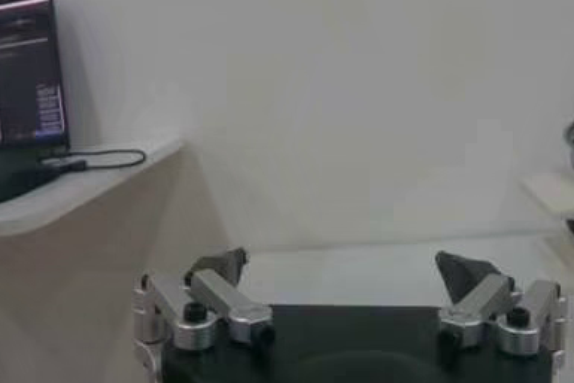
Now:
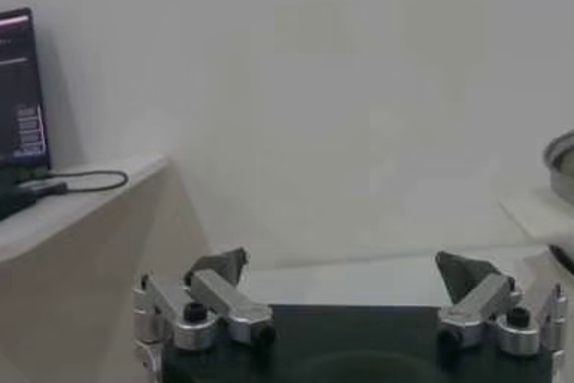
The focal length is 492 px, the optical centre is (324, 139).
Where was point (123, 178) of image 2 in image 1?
[141, 156]
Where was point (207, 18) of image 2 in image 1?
out of view
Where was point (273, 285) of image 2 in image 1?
[285, 271]
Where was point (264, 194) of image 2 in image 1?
[279, 176]
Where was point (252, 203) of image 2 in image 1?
[267, 184]
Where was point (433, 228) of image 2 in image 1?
[449, 211]
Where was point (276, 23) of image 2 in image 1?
[294, 4]
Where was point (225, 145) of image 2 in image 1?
[242, 126]
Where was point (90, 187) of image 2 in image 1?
[109, 164]
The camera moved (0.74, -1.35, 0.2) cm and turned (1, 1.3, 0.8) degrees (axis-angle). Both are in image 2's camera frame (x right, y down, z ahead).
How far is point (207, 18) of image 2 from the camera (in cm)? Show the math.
In image 1: out of view, so can't triangulate
Depth by eye: about 74.5 cm
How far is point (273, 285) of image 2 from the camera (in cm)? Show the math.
In image 1: (285, 271)
Lens distortion: small
Corrected for the turn = (285, 271) rotated by (-1, -1.3, -0.8) degrees = (275, 281)
Disparity in y = 281 - 285 = -4 px, too small to triangulate
Depth by eye: about 72.5 cm
